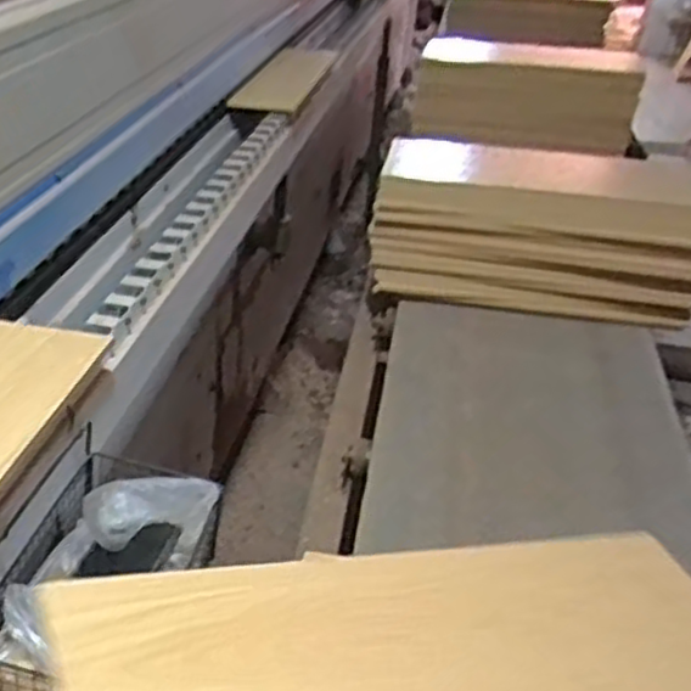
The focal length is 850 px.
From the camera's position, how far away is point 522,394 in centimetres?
124.7

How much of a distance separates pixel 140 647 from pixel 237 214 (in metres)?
1.212

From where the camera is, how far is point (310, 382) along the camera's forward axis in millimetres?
2660

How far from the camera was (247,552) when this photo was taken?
6.431 ft

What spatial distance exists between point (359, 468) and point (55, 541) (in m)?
0.500

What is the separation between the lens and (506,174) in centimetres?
168.3

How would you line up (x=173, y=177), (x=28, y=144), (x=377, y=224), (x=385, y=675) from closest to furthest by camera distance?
1. (x=385, y=675)
2. (x=28, y=144)
3. (x=173, y=177)
4. (x=377, y=224)

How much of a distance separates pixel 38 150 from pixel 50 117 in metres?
0.039

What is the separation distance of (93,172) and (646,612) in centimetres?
74.6

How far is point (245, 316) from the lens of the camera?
1963 mm

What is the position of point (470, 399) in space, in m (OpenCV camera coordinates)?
(0.167, 0.079, 1.213)

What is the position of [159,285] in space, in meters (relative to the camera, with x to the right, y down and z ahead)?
(-0.211, -0.066, 0.971)

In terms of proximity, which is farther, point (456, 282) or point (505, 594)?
point (456, 282)

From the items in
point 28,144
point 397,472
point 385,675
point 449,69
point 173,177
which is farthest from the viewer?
point 449,69

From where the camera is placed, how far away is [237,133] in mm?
1662

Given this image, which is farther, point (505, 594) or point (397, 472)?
point (397, 472)

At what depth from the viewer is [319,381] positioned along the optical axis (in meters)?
2.682

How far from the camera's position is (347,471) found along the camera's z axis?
1.130 m

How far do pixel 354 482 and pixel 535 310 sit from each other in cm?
61.4

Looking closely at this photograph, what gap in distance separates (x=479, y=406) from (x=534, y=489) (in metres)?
0.160

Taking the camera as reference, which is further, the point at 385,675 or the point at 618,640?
the point at 618,640

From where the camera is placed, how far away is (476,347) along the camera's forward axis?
1.417 metres

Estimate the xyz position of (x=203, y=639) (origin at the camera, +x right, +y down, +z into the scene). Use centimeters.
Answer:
(-8.2, 17.2, 47.5)
